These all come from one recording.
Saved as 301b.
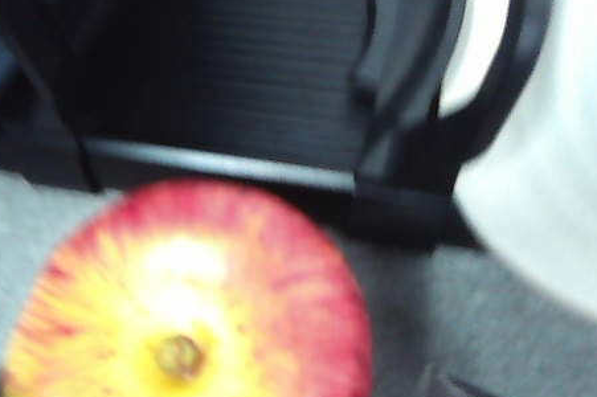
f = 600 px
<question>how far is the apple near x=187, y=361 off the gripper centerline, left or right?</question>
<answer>left 0.6 centimetres</answer>
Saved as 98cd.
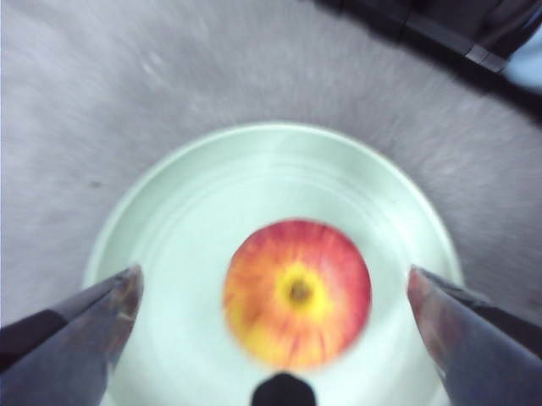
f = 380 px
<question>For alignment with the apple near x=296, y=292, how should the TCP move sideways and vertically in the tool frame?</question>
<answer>right 0.8 centimetres; down 1.8 centimetres</answer>
